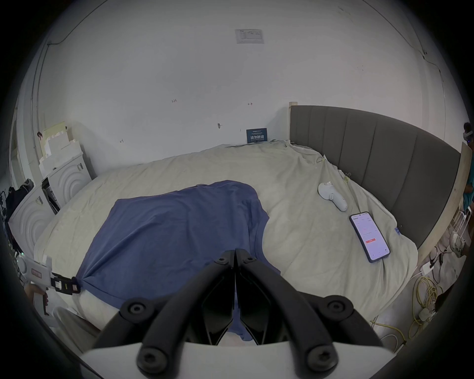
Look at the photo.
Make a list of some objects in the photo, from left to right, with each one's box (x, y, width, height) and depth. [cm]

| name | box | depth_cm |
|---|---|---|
| dark blue box | [246, 128, 21, 15] | 113.5 |
| white handheld controller | [318, 181, 30, 30] | 41.0 |

